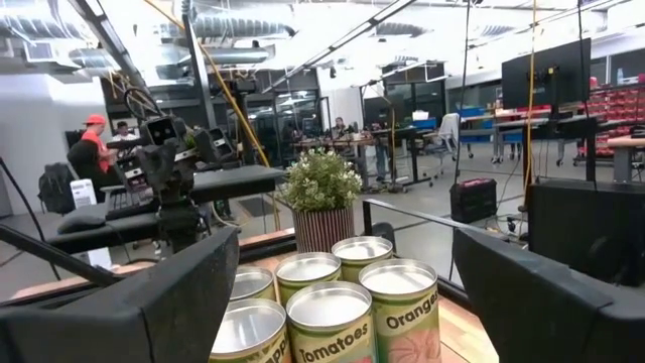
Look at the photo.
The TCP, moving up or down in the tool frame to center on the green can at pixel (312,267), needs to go 0.141 meters down.
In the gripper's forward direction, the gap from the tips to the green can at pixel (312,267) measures 0.184 meters.
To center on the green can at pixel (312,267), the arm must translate left.
